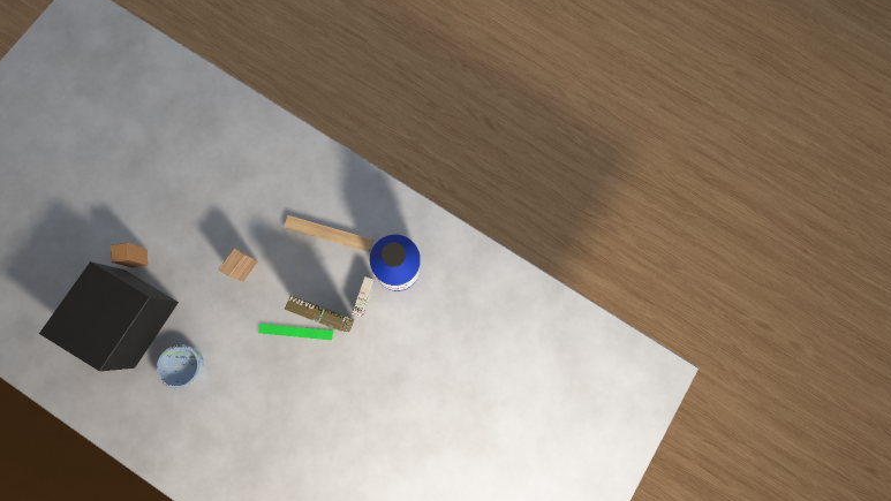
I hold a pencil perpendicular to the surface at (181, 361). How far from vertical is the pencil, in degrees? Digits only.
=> 0
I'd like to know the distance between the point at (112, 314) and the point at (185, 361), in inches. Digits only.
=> 5
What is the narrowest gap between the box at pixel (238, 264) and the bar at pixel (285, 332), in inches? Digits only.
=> 3
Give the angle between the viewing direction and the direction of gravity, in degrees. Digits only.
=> 9
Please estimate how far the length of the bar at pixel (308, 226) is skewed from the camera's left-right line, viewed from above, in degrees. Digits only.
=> 16
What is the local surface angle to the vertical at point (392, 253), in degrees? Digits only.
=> 90
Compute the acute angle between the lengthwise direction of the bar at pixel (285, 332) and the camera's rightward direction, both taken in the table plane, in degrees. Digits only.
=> 5
